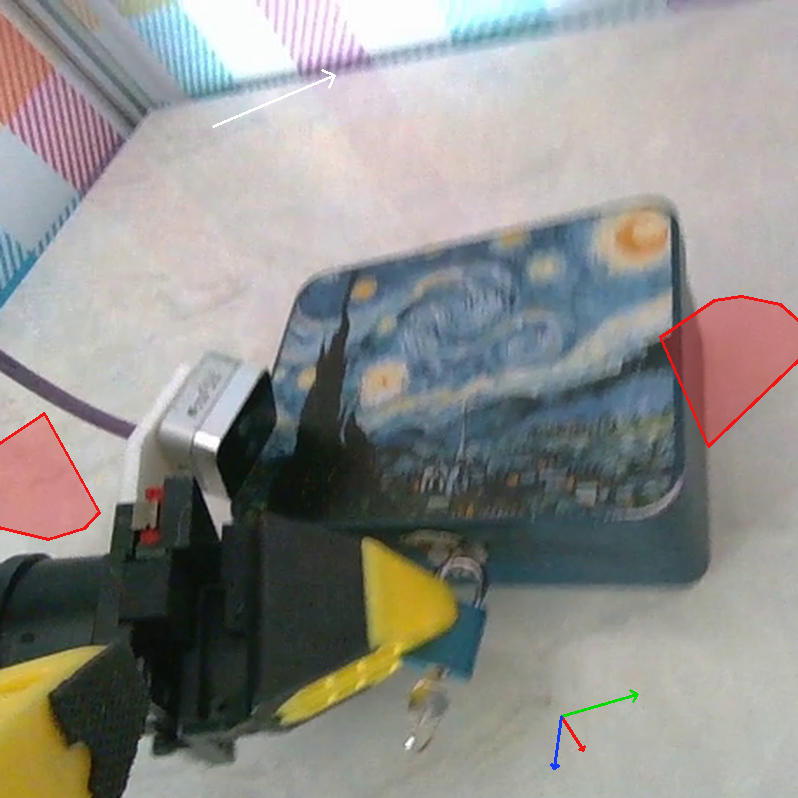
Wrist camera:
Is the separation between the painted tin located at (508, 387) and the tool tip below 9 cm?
No
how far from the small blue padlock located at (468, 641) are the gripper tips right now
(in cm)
14.1 cm
